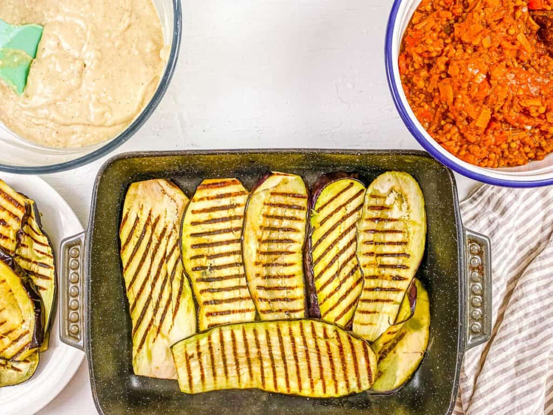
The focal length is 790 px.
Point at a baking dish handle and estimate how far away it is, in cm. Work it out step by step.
Pixel: (478, 287)
Opposite edges: (477, 232), (479, 344)
Size in pixels = √((479 - 477)² + (344 - 232)²) = 112 px
True size ≈ 10.0 cm
Distance = focal length · true size / size in pixels = 790 · 10.0 / 112 = 70.5 cm
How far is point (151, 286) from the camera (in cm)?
76.0
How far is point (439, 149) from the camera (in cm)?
64.5
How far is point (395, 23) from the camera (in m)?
0.65
